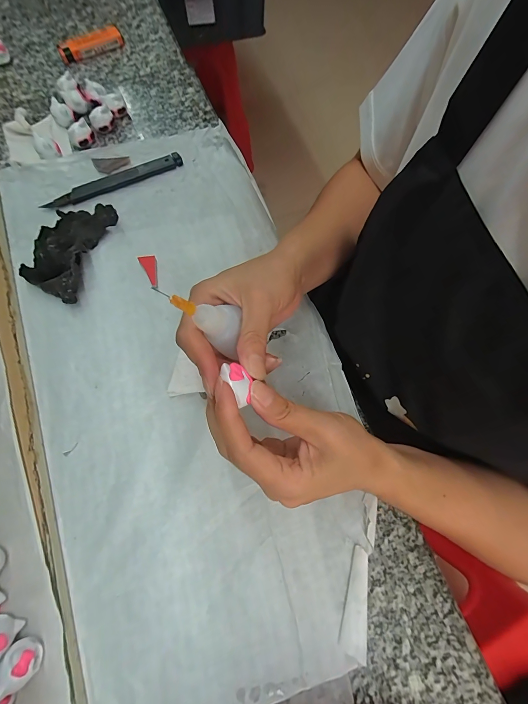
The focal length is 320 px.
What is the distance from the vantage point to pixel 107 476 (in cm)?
25.3

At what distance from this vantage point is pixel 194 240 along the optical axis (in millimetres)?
326

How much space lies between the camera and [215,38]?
2.728 feet

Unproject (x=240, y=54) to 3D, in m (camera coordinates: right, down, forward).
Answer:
(-0.076, -0.966, 1.037)

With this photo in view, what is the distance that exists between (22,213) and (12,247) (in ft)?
0.136

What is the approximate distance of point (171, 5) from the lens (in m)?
0.672

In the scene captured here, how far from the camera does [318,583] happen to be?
23.6 cm

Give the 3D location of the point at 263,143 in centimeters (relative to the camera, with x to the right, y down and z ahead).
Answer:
(-0.1, -89.8, 137.6)

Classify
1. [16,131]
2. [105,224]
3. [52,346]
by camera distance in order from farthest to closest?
[16,131] → [105,224] → [52,346]

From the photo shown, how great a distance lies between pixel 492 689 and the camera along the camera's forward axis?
224 mm

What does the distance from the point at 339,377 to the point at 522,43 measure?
0.223 meters

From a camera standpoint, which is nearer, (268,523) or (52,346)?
(268,523)

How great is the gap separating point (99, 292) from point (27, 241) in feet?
0.326

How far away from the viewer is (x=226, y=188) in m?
0.347

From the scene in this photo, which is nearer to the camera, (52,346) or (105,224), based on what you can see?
(52,346)

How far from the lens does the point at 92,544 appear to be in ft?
0.784

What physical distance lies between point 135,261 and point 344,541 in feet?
1.003

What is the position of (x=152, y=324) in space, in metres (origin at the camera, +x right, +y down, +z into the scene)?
(-0.103, -0.026, 0.294)

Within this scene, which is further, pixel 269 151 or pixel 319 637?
pixel 269 151

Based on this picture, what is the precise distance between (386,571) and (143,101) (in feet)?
1.782

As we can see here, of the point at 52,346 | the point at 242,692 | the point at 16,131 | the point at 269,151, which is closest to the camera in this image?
the point at 242,692

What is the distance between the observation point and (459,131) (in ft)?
0.589

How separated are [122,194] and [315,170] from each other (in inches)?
69.38
